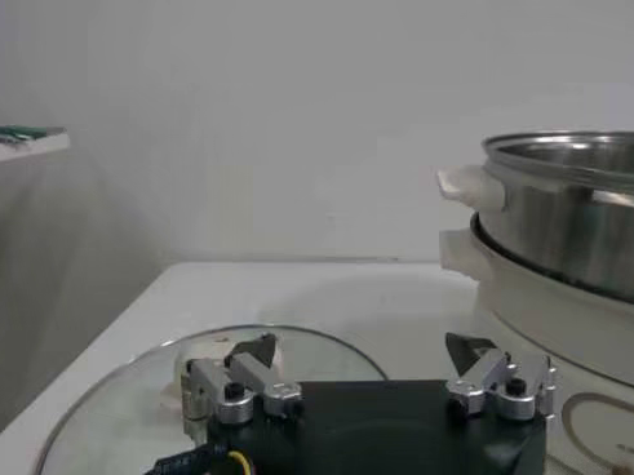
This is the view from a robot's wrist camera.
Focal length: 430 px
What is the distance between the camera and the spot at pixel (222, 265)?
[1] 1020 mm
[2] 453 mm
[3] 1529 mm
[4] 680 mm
[4] 680 mm
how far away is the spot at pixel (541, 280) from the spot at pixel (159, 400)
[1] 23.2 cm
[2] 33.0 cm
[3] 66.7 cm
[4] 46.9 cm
[2] 33.0 cm
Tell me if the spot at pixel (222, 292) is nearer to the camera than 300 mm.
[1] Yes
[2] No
[2] No
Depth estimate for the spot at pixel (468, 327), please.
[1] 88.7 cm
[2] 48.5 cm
[2] 48.5 cm
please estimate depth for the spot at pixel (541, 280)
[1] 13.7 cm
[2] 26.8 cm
[2] 26.8 cm
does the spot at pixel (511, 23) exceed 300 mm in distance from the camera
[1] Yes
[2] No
[1] Yes
